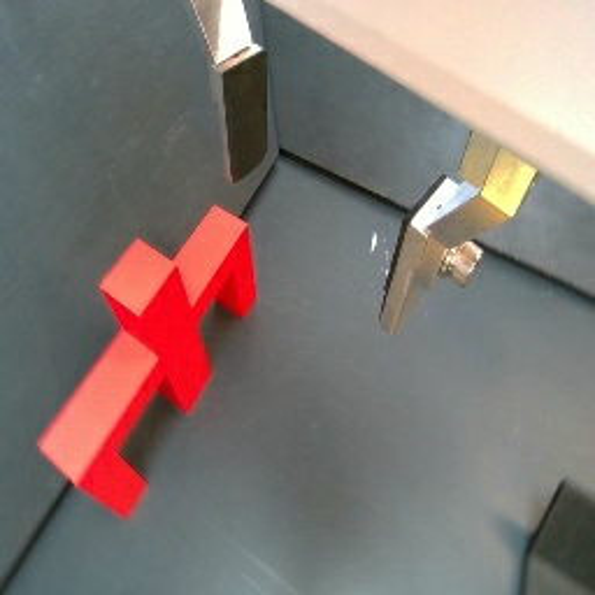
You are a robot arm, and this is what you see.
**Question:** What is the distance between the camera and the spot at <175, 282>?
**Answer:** around 205 mm

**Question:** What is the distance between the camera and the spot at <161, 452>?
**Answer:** around 257 mm

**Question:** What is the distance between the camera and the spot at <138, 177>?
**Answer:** around 284 mm

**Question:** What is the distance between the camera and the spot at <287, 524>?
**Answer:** around 235 mm

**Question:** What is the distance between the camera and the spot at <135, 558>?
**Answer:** around 227 mm

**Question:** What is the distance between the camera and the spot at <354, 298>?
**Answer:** around 310 mm

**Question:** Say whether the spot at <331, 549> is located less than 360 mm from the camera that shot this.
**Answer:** yes

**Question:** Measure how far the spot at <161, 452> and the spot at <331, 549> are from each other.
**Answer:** around 126 mm

